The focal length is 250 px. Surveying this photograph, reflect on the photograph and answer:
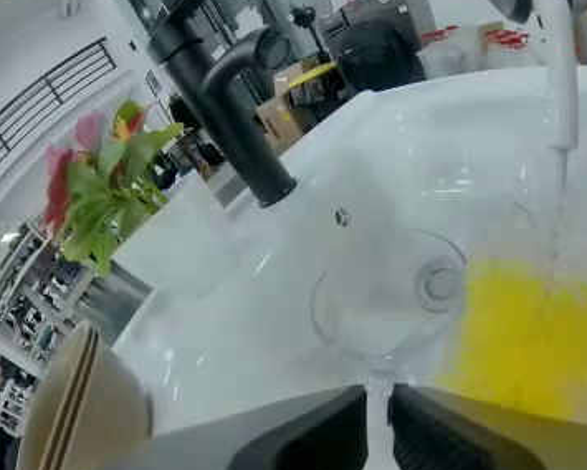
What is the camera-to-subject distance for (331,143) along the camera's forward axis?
30.1 cm

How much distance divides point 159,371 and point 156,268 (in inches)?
2.73

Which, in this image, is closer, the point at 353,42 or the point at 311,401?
the point at 311,401

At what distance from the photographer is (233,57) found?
0.156 metres

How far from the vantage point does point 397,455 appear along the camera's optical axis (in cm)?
7.5

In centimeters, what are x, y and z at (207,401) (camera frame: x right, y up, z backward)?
(-5.1, -8.6, -12.1)

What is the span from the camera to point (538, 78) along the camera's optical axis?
187 mm

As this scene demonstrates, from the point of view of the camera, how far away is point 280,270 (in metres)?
0.182

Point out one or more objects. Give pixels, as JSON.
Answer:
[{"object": "clear glass cup", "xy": [377, 308]}]

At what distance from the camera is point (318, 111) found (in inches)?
81.14

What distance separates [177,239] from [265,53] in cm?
12.3

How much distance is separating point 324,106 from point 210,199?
6.873 ft

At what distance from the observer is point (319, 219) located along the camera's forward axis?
0.702 feet

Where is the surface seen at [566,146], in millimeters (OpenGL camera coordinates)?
(69, 27, -40)

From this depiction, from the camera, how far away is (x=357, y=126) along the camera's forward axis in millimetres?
308

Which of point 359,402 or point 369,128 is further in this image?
point 369,128

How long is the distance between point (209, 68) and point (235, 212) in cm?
13.9
